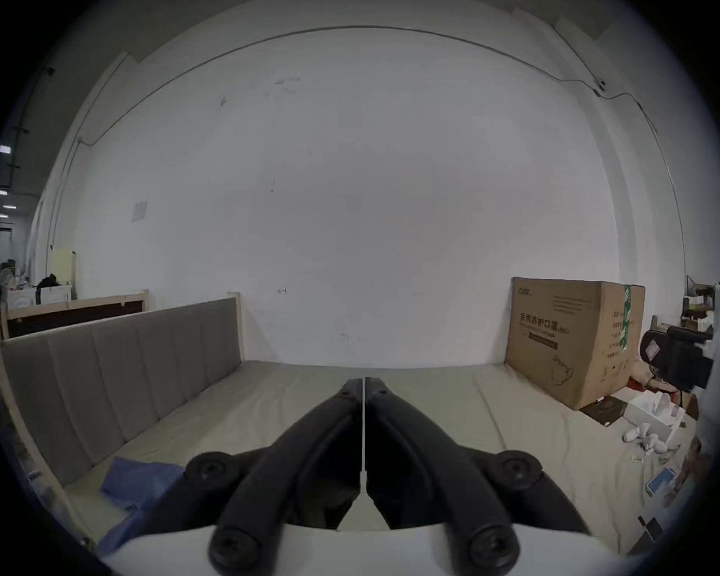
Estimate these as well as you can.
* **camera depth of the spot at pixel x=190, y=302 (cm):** 114
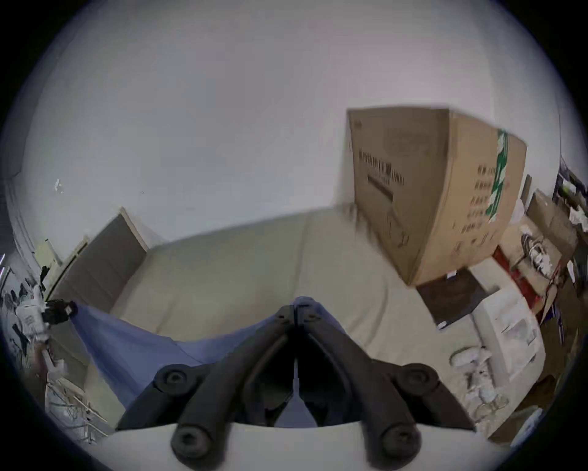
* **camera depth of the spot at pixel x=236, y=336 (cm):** 46
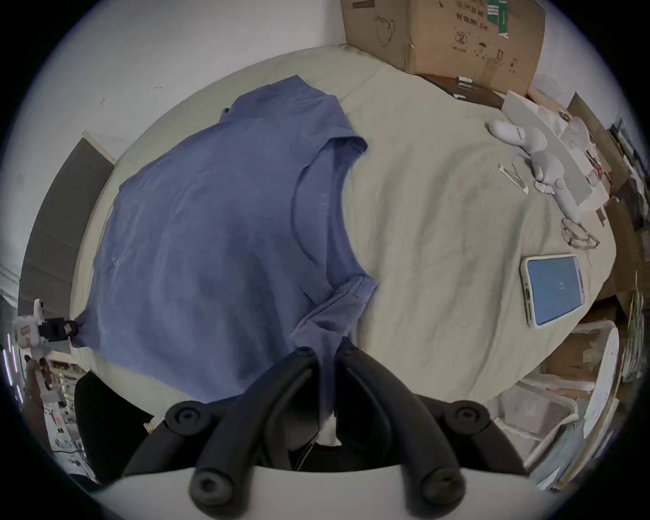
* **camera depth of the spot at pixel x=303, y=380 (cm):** 7
